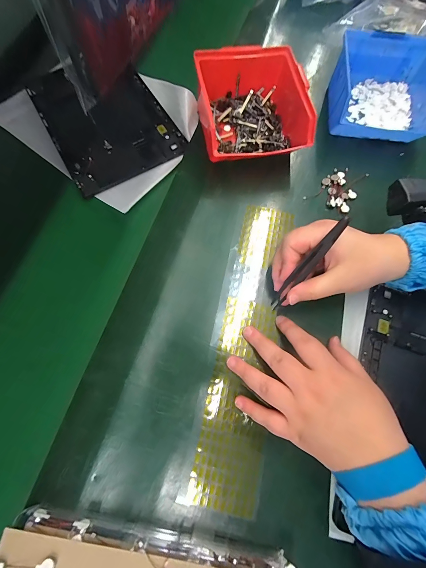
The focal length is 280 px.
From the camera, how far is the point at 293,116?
367 mm

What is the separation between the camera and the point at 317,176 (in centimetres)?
35.1

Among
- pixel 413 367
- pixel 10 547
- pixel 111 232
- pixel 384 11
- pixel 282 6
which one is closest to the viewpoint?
pixel 10 547

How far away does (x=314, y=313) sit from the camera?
0.957 feet

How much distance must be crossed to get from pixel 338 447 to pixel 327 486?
0.07 metres

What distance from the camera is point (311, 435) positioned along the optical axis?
0.731 ft

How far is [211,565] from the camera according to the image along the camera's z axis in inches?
8.17

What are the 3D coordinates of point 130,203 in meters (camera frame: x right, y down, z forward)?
(-0.101, -0.098, 0.338)

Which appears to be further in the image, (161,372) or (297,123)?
(297,123)

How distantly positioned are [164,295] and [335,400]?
0.18 m

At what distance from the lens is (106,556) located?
205 mm

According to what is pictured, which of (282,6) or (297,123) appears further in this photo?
(282,6)

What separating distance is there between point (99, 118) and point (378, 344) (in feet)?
1.49

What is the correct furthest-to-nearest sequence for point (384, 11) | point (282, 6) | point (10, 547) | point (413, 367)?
point (282, 6)
point (384, 11)
point (413, 367)
point (10, 547)

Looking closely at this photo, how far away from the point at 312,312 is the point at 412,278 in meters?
0.10

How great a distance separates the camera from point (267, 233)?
32.5cm

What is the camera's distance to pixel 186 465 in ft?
0.81

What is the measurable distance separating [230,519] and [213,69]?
47.9cm

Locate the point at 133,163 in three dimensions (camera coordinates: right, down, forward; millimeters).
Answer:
(-105, -158, 365)

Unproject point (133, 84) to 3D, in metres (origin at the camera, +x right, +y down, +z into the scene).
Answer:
(-0.119, -0.297, 0.412)

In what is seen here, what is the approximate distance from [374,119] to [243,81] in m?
0.19

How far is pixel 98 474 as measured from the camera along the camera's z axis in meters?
0.24
